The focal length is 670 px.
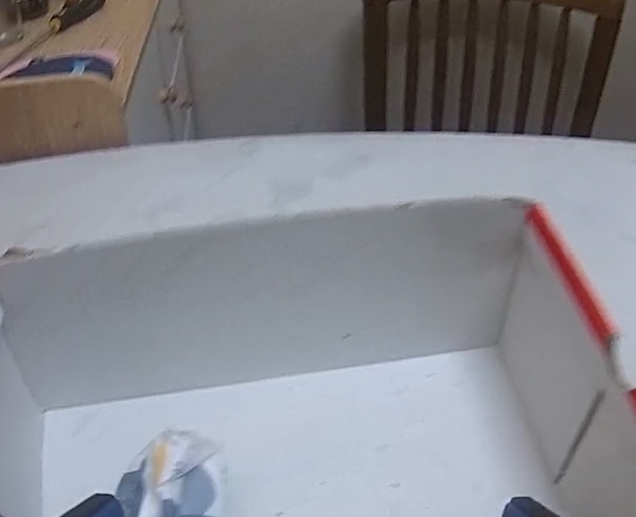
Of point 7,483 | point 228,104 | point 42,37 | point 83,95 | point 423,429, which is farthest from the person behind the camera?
point 228,104

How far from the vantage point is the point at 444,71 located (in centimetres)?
111.1

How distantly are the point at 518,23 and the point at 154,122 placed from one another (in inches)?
26.73

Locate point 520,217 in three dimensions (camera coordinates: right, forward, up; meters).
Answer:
(0.101, 0.325, 0.022)

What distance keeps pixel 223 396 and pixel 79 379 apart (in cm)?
8.1

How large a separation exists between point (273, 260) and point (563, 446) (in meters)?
0.169

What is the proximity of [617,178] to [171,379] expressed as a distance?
0.412m

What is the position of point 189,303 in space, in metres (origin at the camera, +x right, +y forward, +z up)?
(-0.064, 0.327, -0.022)

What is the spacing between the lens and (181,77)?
1049mm

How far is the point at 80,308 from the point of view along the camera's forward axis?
31.4 centimetres

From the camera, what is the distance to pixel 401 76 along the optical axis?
1.117 meters

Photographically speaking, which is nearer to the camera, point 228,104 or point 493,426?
point 493,426

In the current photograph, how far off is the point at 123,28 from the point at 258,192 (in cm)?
36.8

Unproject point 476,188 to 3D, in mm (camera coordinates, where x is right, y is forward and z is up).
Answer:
(125, 517, 57)

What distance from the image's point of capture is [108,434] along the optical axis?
13.44 inches

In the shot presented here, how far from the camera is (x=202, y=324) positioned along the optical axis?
1.103 ft

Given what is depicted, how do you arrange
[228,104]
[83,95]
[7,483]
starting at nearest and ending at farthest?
[7,483], [83,95], [228,104]

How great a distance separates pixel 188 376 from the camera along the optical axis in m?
0.357

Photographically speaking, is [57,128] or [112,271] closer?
[112,271]

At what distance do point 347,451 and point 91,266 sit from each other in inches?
6.27

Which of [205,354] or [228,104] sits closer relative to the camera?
[205,354]

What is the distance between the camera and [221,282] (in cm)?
32.3

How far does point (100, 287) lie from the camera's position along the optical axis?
31.0 centimetres
